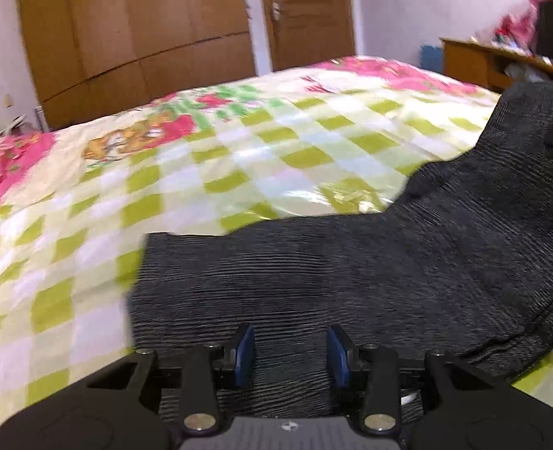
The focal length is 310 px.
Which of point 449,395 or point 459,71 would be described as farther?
point 459,71

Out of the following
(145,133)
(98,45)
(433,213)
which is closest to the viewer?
(433,213)

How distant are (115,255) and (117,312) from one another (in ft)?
0.257

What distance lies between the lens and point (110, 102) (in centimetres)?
189.2

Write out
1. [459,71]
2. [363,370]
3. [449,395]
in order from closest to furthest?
[449,395] < [363,370] < [459,71]

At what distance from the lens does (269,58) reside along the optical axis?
2582 millimetres

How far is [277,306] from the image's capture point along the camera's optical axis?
0.584ft

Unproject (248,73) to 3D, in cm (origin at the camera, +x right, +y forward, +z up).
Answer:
(-22.1, 216.2, 117.2)

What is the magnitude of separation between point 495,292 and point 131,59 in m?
2.370

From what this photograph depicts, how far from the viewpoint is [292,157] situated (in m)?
0.405

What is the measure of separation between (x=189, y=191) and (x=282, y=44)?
8.981 feet

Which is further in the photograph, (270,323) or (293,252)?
(293,252)

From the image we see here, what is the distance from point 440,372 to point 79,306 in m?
0.281

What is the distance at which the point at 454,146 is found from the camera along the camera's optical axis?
0.380 metres

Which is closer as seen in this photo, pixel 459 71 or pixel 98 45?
pixel 459 71

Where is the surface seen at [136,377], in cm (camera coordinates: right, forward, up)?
(-3.9, 7.1, -4.1)

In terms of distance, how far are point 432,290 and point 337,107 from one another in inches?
17.97

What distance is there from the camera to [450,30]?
1610 mm

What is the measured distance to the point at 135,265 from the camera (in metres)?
0.264

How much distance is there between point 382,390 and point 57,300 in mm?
301

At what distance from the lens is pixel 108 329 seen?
0.208 meters

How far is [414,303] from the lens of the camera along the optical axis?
0.602 feet

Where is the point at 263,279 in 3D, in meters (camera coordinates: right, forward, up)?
(-0.008, 0.187, -0.033)
